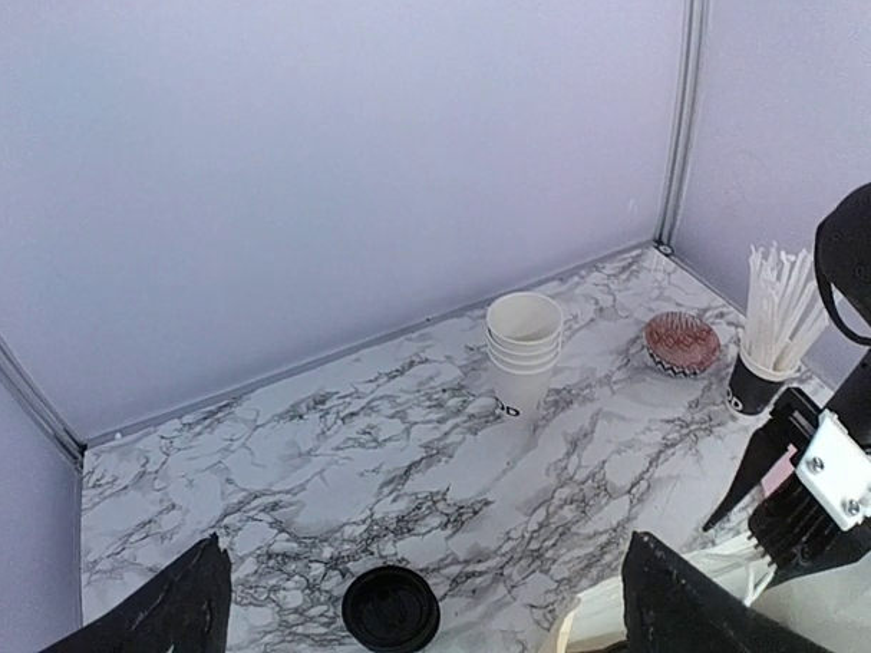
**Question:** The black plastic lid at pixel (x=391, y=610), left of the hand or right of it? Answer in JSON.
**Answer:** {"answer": "left"}

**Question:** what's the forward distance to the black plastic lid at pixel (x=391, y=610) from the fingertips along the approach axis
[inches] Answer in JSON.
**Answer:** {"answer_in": 7.7}

